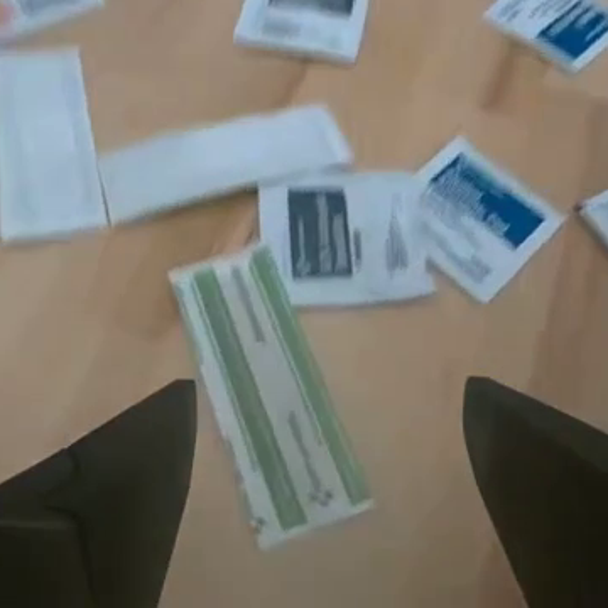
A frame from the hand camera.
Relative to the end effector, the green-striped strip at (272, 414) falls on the left.
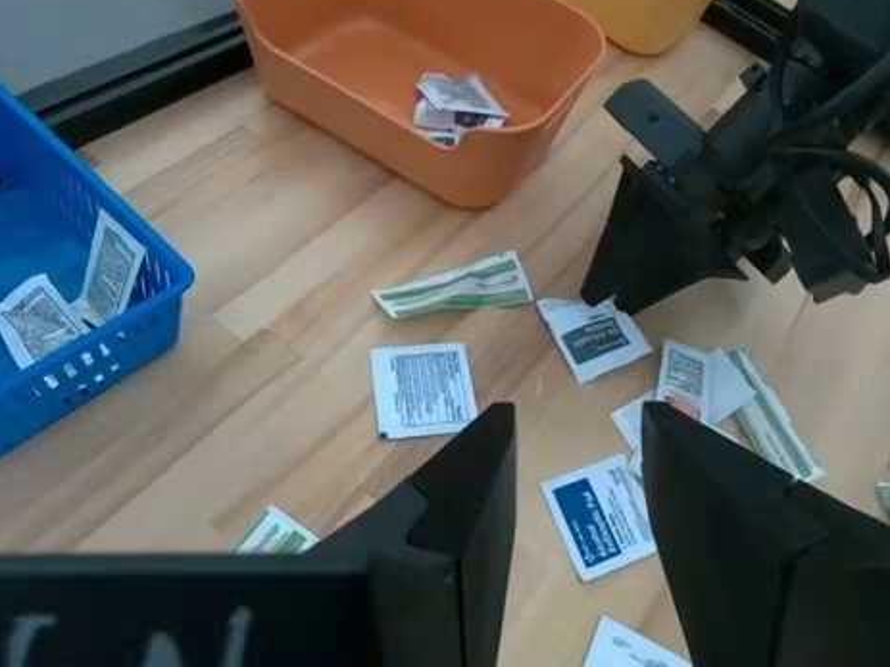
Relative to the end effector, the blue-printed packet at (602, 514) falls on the right.
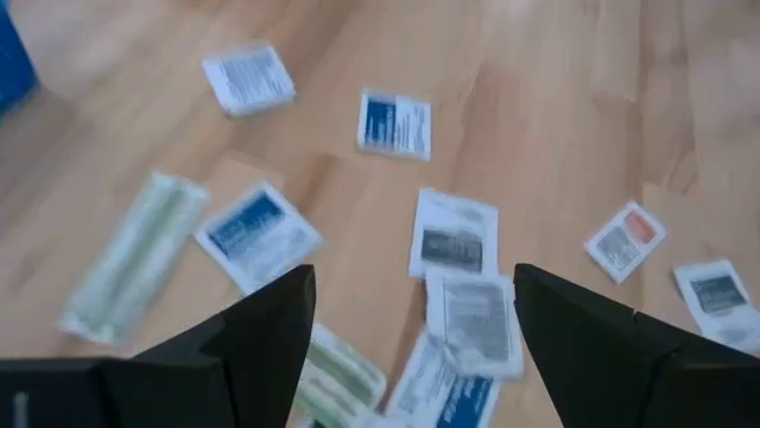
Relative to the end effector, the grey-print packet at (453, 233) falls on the right.
